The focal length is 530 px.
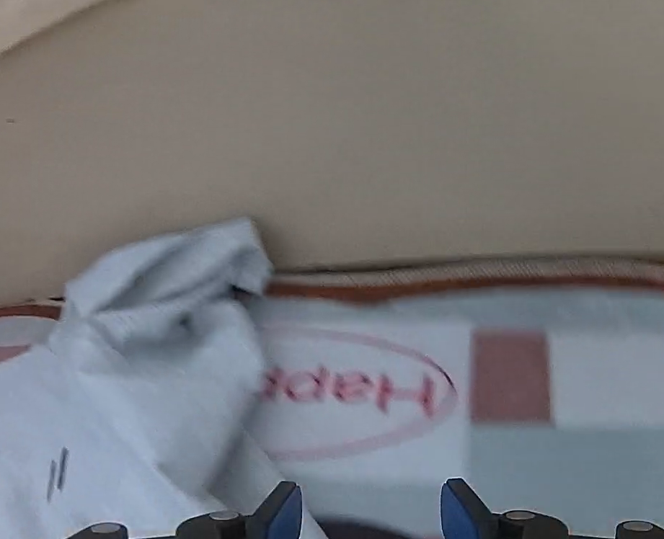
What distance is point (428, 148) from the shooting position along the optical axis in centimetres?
31.7

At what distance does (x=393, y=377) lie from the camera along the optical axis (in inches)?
11.47

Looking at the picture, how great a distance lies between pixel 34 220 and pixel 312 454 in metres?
0.331

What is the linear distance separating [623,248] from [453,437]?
186 mm

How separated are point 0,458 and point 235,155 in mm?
271

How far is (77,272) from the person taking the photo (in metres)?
0.455

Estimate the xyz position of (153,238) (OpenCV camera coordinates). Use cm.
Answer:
(-14.0, -2.8, 40.9)

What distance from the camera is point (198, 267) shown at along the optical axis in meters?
0.372

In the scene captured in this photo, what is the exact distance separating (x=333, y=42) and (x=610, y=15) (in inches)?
5.96

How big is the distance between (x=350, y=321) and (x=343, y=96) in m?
0.138

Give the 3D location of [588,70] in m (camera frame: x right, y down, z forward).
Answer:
(0.138, -0.117, 0.260)

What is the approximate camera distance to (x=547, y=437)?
9.70 inches

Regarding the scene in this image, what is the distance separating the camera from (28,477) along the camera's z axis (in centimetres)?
29.4

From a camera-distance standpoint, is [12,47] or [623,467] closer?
[623,467]

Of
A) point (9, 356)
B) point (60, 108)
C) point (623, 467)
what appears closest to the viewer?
point (623, 467)

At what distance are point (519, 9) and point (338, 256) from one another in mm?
210

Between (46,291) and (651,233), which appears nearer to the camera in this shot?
(651,233)

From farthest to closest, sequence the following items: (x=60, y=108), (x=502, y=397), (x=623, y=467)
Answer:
(x=60, y=108)
(x=502, y=397)
(x=623, y=467)

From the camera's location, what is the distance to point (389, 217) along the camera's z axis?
356mm

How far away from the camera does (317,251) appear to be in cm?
38.4

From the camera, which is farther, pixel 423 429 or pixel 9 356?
pixel 9 356

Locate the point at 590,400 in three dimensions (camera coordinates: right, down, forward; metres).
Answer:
(0.140, 0.067, 0.259)

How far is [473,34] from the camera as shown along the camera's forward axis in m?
0.263
